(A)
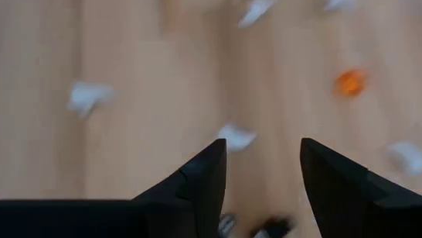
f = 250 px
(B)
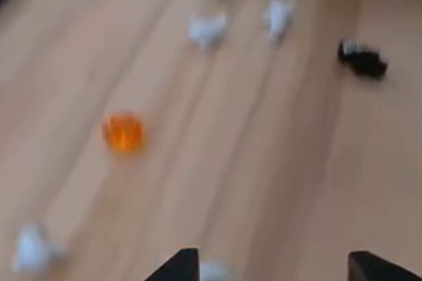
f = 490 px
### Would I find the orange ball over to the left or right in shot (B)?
Left

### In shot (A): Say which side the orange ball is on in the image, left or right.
Right

